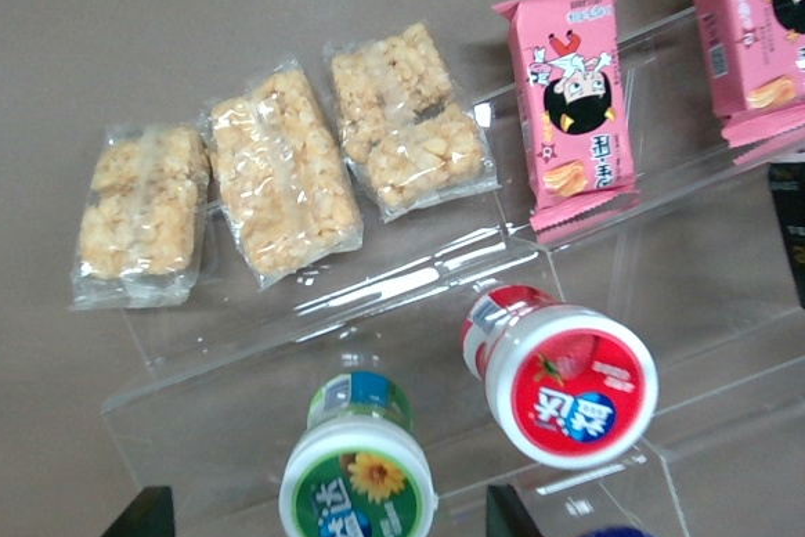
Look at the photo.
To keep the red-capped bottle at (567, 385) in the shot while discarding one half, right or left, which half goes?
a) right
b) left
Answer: b
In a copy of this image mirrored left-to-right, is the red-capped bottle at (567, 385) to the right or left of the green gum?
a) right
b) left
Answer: b
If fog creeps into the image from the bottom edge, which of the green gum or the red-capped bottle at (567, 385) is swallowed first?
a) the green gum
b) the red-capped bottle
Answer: a
